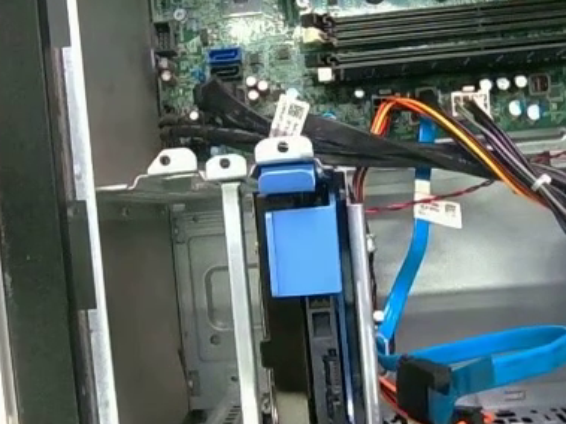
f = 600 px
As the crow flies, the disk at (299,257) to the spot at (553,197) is 13.2 cm.
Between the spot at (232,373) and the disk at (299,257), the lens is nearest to the disk at (299,257).
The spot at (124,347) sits 23.8 cm from the camera.
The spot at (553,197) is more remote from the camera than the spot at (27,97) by 7.8 cm.
